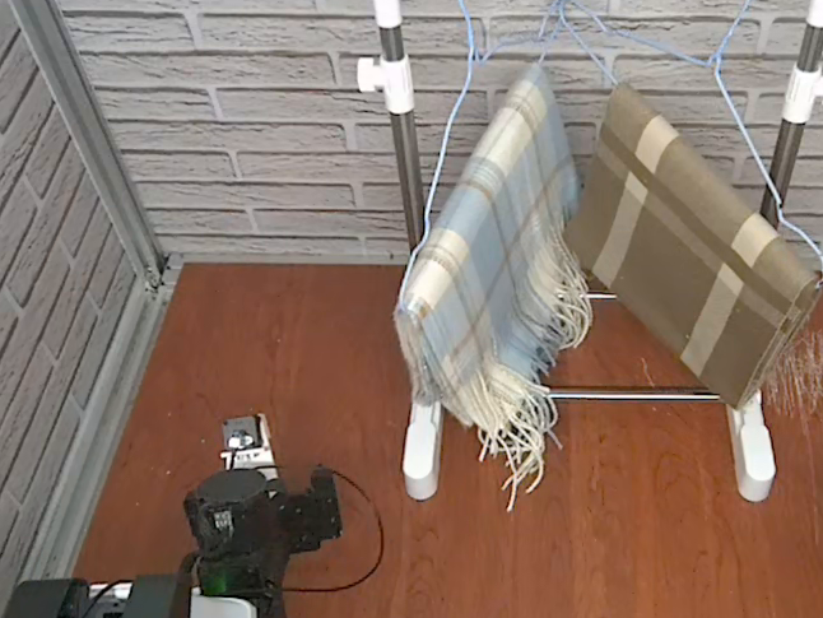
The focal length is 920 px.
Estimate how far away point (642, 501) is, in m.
1.005
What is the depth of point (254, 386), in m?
1.109
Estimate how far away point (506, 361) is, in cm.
103.9
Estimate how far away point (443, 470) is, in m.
1.030
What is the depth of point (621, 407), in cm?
108.5
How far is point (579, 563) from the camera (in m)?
0.963
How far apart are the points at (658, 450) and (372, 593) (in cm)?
35.3
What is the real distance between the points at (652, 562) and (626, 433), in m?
0.163
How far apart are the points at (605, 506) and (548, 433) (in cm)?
10.7
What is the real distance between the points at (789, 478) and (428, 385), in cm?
42.0
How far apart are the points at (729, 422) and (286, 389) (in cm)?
52.5
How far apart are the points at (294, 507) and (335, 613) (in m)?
0.134
